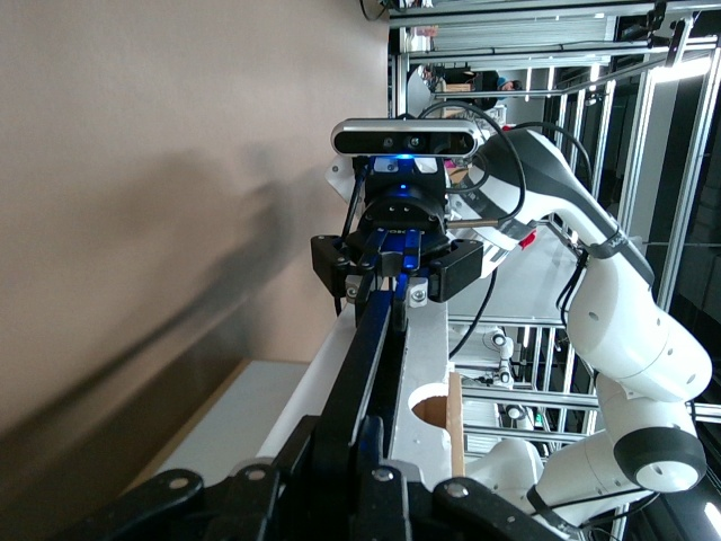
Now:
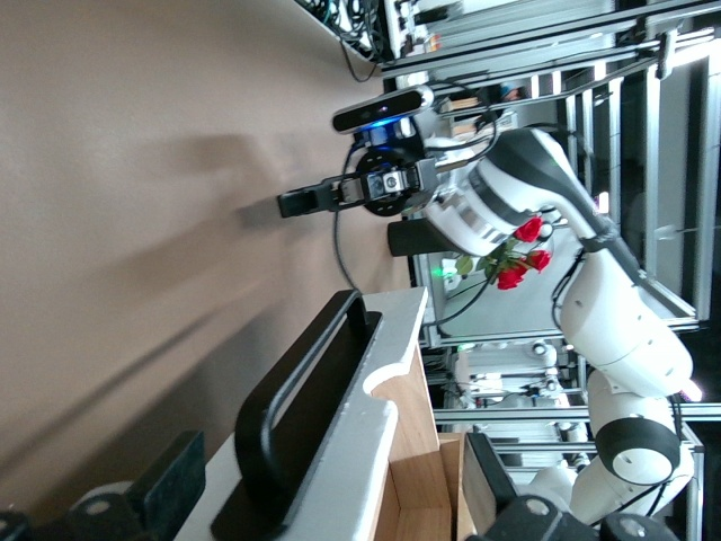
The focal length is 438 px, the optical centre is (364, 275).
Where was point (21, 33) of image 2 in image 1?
out of view
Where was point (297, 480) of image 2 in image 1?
moved
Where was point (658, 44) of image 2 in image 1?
[673, 34]
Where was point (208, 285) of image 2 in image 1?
[186, 162]
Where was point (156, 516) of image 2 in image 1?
on the gripper
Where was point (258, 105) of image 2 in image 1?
out of view
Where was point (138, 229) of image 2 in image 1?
[108, 56]
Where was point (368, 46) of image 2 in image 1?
out of view
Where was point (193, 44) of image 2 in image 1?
out of view
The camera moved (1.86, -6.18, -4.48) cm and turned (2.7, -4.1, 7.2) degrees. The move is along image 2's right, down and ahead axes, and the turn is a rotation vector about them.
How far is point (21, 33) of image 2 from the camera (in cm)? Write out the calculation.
Same point in image 1: out of view, so can't triangulate
Depth by eye ≈ 23.8 cm
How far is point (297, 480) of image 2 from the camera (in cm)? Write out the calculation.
Same point in image 1: it moved, so can't triangulate
Depth by eye ≈ 14.9 cm
